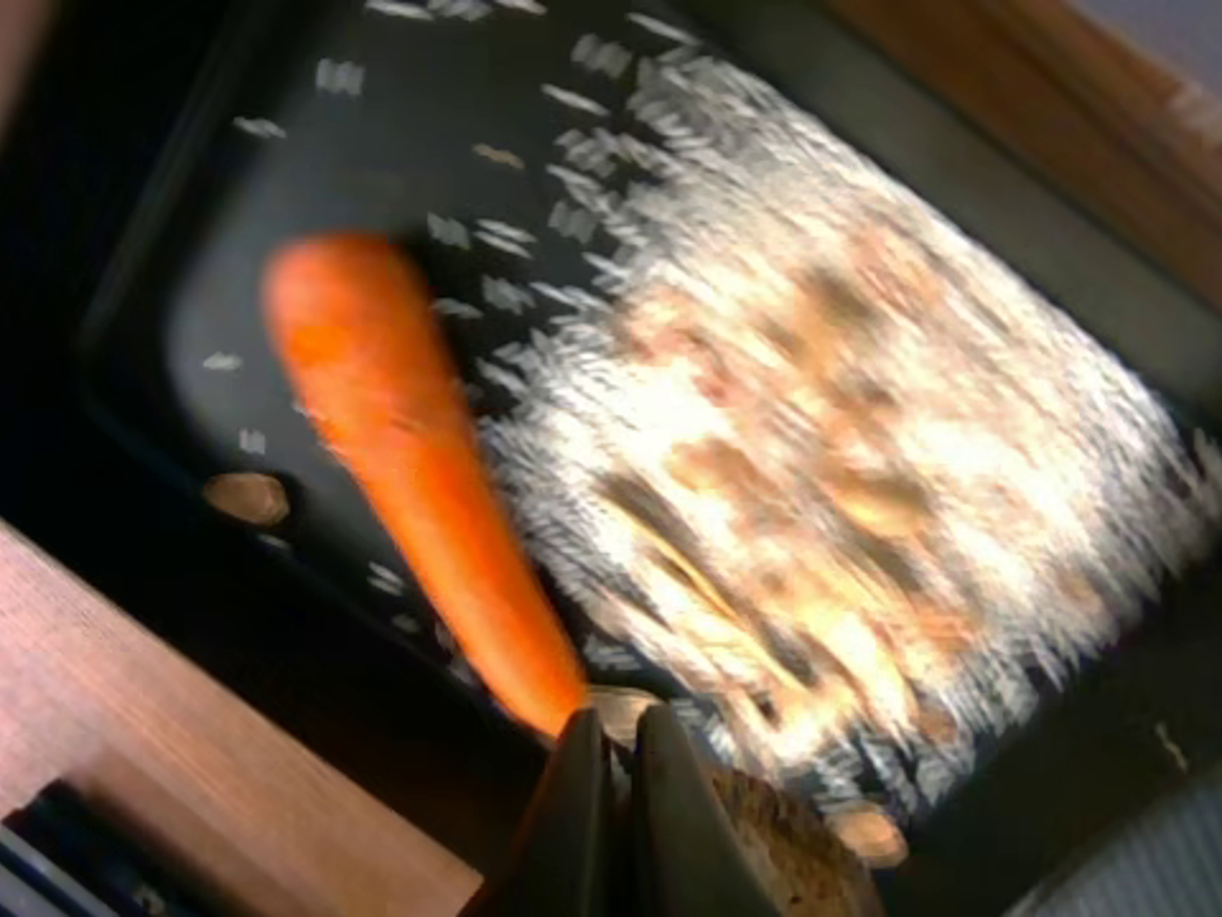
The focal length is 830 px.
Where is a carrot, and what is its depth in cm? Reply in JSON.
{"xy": [362, 352], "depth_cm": 17.4}
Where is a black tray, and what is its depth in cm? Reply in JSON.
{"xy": [75, 424], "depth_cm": 21.4}
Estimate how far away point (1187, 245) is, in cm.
17.6
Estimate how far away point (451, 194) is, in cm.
19.3
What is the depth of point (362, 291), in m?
0.173
